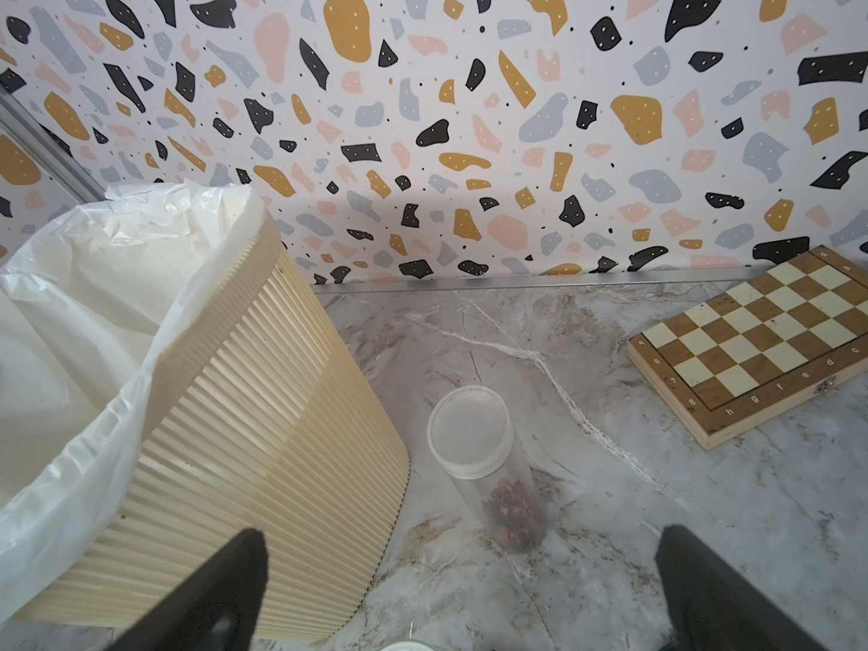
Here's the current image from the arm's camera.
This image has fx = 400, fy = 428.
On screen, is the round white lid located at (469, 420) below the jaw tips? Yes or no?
No.
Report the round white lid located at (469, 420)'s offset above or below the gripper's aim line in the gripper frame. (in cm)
For the arm to point straight at the round white lid located at (469, 420), its up/down shift in the gripper's own frame is 8.0 centimeters down.
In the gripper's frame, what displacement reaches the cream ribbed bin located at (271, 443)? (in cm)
Move the gripper 12.0 centimeters left, 8.6 centimeters down and 12.6 centimeters forward.
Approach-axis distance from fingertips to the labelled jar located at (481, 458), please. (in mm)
Around 117 millimeters forward.
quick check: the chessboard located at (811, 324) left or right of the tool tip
Right, as far as I can tell.
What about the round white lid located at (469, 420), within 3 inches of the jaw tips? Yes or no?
No
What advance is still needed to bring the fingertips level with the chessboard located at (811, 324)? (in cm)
Approx. 28.5 centimeters.
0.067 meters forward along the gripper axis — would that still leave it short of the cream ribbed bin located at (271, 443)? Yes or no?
Yes
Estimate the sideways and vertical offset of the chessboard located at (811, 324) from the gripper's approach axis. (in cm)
The alignment correction needed for the chessboard located at (811, 324) in gripper coordinates is 33.4 centimeters right and 8.8 centimeters down.
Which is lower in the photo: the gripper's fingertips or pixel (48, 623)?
Pixel (48, 623) is lower in the photo.
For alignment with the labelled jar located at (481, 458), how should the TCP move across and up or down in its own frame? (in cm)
The sideways and vertical offset from the gripper's axis to the labelled jar located at (481, 458) is 0.9 centimeters right and 8.7 centimeters down.
